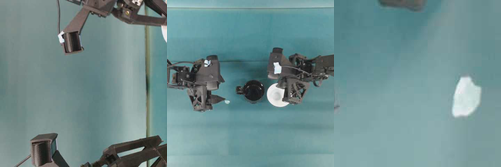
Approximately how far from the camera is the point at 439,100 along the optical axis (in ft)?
0.818

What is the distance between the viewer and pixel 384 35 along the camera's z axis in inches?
9.90

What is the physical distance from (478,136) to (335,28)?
0.084m

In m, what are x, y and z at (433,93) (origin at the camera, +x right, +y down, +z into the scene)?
(0.008, 0.005, 0.250)

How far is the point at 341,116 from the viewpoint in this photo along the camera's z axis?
0.249m

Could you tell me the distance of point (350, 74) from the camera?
250mm

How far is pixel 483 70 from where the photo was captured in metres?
0.250

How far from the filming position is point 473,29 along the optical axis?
0.252 metres

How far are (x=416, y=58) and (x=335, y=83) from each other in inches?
1.55

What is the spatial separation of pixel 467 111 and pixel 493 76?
0.81 inches

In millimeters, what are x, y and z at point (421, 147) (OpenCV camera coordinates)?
(2, 29, 248)

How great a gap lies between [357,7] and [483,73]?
0.220 ft

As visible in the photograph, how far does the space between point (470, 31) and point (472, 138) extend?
0.164ft

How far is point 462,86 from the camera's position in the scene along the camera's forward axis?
0.250 meters

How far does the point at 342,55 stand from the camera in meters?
0.251

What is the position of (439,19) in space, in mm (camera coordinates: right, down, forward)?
(11, -30, 252)

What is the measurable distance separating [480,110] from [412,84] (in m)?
0.033

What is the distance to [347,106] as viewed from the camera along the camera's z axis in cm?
24.9
